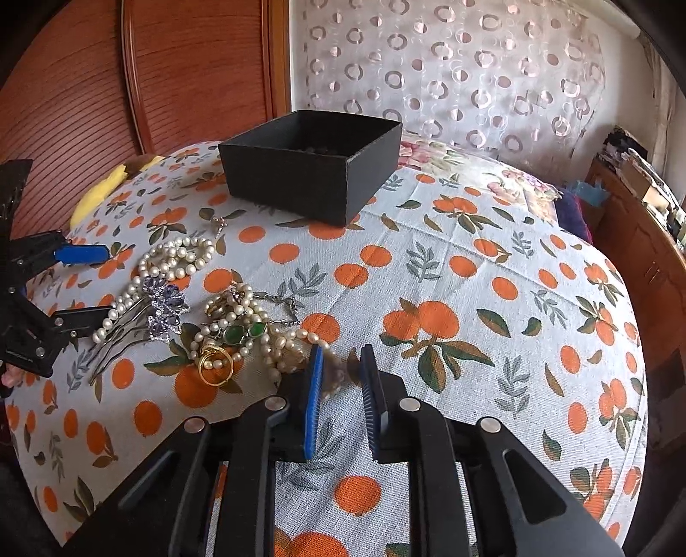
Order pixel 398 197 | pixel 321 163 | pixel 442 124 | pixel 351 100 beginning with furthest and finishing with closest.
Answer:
pixel 351 100 > pixel 442 124 > pixel 398 197 > pixel 321 163

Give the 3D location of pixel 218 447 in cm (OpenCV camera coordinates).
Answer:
(-3.8, 4.8, 6.4)

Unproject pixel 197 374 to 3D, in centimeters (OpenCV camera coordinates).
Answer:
(-7.7, 4.6, 12.0)

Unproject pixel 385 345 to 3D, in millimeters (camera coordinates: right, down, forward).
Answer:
(23, 29, 135)

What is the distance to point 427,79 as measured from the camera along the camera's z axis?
1351mm

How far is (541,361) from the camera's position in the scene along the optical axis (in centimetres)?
12.3

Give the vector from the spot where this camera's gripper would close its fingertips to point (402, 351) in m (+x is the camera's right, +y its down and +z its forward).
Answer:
(0.030, -0.004, 0.003)

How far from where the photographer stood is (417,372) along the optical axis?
0.124 meters

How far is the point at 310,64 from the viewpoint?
1.555m

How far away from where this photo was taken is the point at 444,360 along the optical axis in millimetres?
128

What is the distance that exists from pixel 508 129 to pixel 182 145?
6.470 feet

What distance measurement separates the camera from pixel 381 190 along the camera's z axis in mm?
235

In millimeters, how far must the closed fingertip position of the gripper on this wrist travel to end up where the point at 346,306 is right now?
34

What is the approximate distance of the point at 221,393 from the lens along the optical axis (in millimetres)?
115

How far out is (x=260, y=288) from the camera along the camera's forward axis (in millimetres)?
158

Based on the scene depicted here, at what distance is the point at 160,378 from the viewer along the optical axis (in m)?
0.116

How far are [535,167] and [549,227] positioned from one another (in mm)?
1913

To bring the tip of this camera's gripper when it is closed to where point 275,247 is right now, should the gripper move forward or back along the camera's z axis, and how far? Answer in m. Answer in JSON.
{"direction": "forward", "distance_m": 0.053}

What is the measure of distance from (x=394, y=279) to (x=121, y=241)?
0.262m

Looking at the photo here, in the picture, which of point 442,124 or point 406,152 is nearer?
point 406,152

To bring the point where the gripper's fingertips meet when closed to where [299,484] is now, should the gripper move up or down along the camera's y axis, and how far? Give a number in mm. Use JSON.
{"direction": "down", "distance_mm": 47}

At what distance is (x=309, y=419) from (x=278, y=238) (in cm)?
14.3

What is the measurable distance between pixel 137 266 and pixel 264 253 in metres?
0.117

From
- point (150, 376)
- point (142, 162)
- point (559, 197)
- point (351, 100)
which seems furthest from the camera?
point (351, 100)

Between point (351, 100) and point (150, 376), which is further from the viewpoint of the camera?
point (351, 100)

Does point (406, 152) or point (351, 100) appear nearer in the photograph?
point (406, 152)

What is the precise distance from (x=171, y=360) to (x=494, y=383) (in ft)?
0.586
